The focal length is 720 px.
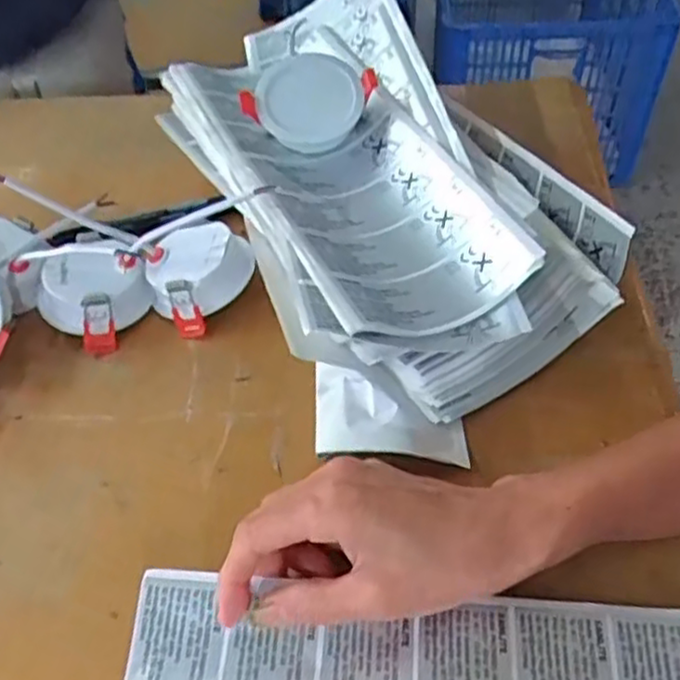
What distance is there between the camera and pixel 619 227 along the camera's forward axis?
409 millimetres

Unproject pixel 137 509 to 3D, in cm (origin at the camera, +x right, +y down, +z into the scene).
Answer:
(-10.6, 8.9, 37.7)

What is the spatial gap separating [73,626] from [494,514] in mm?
205

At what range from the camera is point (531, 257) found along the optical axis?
15.38 inches

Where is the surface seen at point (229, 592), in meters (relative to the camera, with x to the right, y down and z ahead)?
(-0.047, 0.109, 0.309)

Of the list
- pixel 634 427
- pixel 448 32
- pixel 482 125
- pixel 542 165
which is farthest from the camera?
pixel 448 32

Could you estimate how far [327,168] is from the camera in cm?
48.2

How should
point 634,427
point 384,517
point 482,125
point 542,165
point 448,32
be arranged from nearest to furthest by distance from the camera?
point 384,517 → point 634,427 → point 542,165 → point 482,125 → point 448,32

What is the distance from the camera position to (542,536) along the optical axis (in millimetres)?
304

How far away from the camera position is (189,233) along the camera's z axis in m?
0.464

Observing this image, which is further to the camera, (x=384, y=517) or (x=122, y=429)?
(x=122, y=429)

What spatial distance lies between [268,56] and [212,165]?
0.451 ft

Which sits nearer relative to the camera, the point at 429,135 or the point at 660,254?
the point at 429,135

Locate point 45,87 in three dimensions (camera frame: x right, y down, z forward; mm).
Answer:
(-474, -406, 1152)

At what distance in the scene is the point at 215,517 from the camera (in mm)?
367

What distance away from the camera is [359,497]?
29.7 cm

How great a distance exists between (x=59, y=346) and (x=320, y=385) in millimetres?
171

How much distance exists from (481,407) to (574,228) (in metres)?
0.134

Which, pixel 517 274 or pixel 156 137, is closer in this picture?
pixel 517 274

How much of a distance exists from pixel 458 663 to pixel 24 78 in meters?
1.154

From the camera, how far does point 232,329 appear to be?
448mm

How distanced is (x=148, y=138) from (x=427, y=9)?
121.5 centimetres

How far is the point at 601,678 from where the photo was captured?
30.5cm
